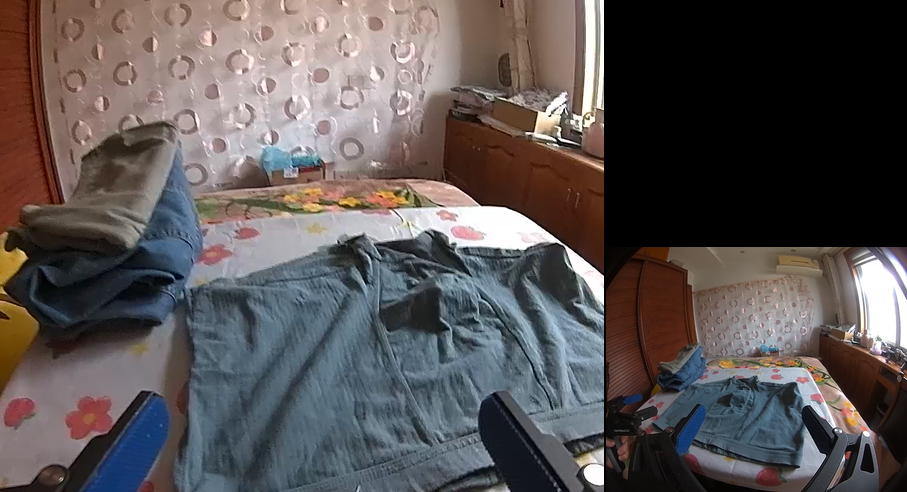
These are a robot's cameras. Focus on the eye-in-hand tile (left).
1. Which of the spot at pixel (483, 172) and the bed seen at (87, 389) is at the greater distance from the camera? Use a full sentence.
Depth comparison of the spot at pixel (483, 172) and the bed seen at (87, 389): the farther is the spot at pixel (483, 172).
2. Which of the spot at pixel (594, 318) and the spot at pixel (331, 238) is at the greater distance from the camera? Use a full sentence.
Depth comparison of the spot at pixel (594, 318) and the spot at pixel (331, 238): the farther is the spot at pixel (331, 238).
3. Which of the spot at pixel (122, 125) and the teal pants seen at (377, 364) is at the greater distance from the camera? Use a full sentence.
Depth comparison of the spot at pixel (122, 125) and the teal pants seen at (377, 364): the farther is the spot at pixel (122, 125).
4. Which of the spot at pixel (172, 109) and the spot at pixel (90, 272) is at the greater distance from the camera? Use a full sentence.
Depth comparison of the spot at pixel (172, 109) and the spot at pixel (90, 272): the farther is the spot at pixel (172, 109).
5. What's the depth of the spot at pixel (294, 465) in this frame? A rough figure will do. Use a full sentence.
Looking through the camera, the spot at pixel (294, 465) is about 190 millimeters away.
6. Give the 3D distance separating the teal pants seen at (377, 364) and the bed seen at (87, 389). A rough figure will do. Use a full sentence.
The direct distance between the teal pants seen at (377, 364) and the bed seen at (87, 389) works out to 238 millimeters.
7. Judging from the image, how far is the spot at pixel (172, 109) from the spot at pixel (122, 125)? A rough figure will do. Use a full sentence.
The real-world distance between the spot at pixel (172, 109) and the spot at pixel (122, 125) is approximately 312 millimeters.
